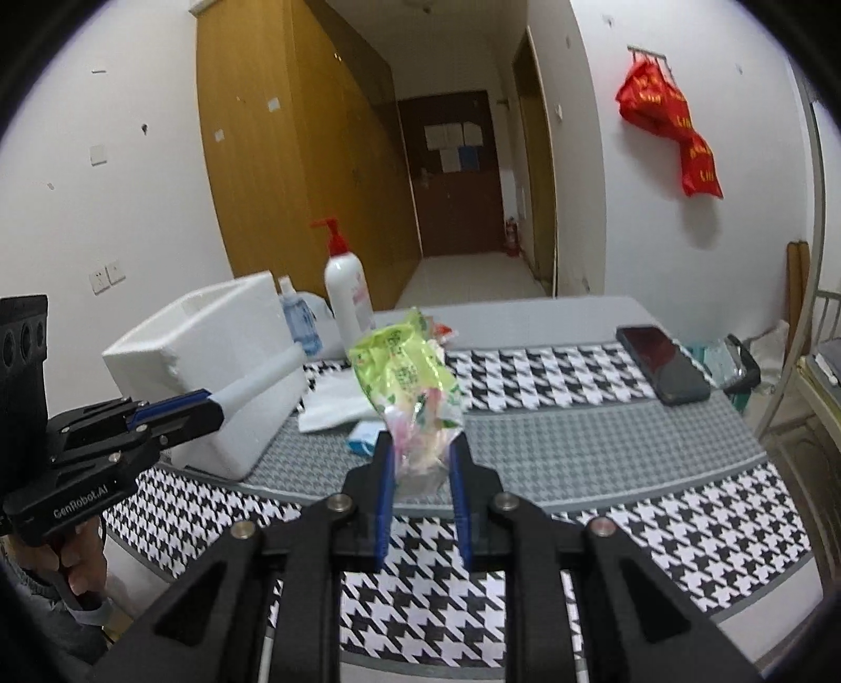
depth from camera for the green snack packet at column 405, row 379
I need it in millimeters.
Roughly 128mm
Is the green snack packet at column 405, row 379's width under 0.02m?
No
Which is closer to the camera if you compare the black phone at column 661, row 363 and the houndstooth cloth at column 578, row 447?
The houndstooth cloth
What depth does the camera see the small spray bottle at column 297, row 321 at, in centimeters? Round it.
Roughly 46cm
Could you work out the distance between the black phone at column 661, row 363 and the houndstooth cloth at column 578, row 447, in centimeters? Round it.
Roughly 17cm
